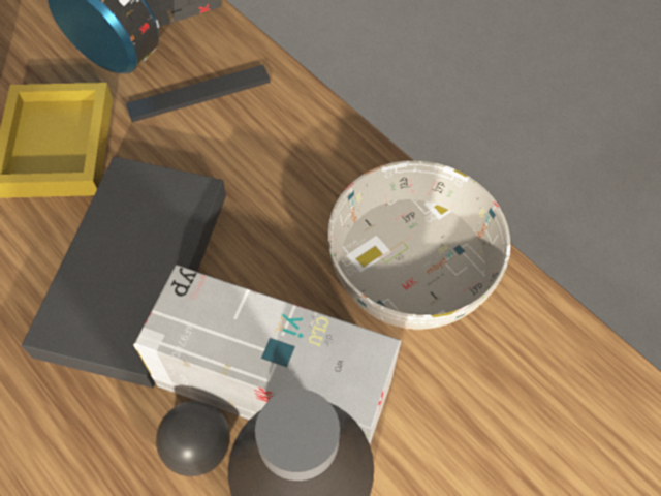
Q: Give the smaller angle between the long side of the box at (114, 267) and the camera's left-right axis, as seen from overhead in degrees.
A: 76
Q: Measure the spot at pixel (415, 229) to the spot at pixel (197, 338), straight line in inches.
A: 7
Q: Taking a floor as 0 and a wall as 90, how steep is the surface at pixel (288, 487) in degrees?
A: 65
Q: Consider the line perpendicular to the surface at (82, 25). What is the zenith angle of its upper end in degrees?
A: 90
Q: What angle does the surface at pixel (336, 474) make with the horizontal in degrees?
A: 65
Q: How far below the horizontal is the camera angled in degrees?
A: 61
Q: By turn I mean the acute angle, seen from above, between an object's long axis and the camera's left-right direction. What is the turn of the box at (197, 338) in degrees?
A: 20
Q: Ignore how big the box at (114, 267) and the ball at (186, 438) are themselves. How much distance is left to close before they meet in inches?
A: 1
